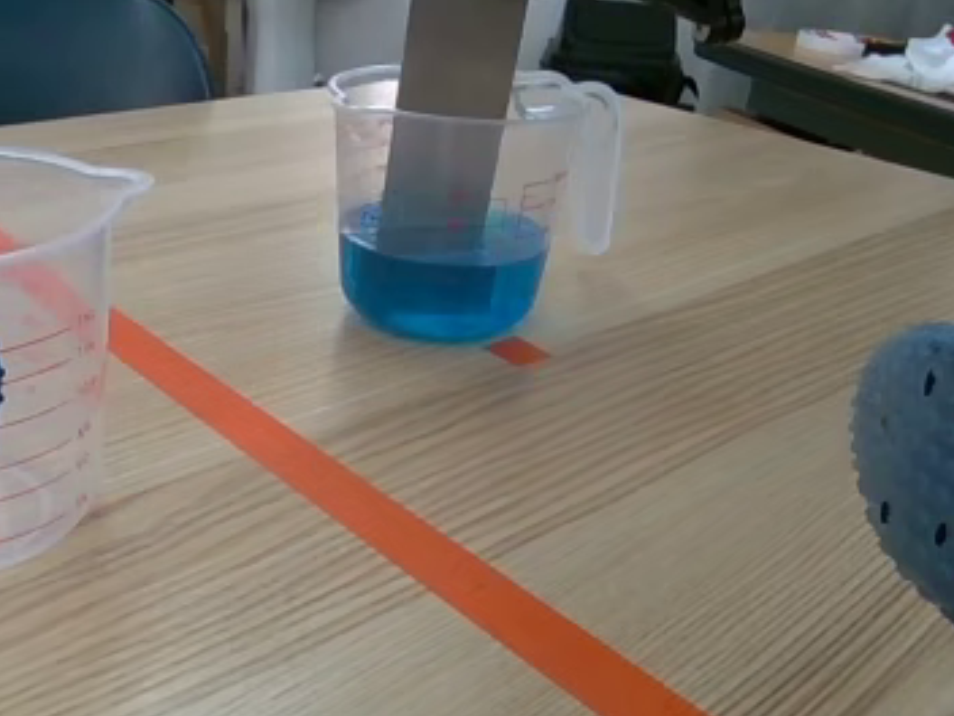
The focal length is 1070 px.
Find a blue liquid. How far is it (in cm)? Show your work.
Position in the image: (459, 288)
Opposite edges: (342, 269), (537, 284)
Apparent span = sqrt((537 - 342)**2 + (284 - 269)**2) = 196 px
True span ~ 7.2 cm
Depth = focal length * true span / apparent span = 1070 * 7.2 / 196 = 39.3 cm
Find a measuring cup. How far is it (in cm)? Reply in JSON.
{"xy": [445, 212], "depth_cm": 36.6}
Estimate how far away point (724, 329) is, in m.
0.43
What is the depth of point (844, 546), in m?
0.29
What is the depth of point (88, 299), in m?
0.24
